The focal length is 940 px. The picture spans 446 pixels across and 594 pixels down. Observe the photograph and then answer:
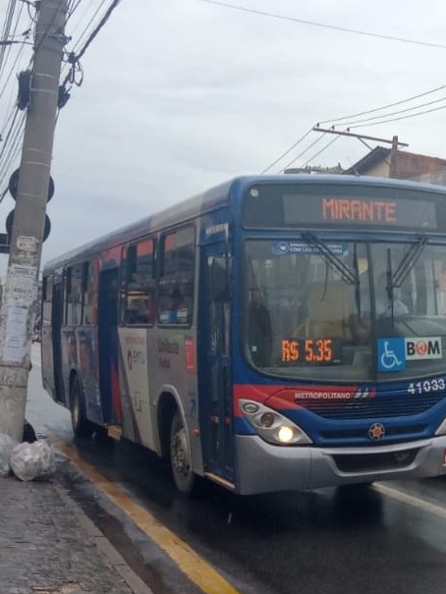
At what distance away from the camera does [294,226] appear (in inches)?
321

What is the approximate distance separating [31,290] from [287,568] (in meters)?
5.53

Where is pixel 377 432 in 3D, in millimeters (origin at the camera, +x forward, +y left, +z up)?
(8022, -1317, -1154)

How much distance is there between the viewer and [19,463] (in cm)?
1005

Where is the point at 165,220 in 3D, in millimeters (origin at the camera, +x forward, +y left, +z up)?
(10096, 613, 816)

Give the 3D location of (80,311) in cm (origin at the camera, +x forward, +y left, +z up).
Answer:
(1439, 219, -23)

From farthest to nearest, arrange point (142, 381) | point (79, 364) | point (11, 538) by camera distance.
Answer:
point (79, 364) → point (142, 381) → point (11, 538)

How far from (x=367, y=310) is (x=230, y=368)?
50.6 inches

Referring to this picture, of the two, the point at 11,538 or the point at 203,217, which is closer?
the point at 11,538

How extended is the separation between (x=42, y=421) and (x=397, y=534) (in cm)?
1088

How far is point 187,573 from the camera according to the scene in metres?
6.79

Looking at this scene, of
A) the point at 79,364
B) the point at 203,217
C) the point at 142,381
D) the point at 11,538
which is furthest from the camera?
the point at 79,364

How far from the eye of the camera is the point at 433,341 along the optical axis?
8.40m

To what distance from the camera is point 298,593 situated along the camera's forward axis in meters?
6.26

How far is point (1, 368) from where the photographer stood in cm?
1100

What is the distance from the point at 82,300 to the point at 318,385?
7104 mm

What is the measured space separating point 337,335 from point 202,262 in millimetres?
1583

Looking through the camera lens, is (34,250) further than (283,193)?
Yes

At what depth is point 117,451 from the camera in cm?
1363

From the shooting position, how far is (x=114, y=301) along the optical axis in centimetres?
1241

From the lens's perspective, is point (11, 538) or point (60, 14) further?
point (60, 14)

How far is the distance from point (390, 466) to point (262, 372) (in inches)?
56.3

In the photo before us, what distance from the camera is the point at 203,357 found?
8.64 metres
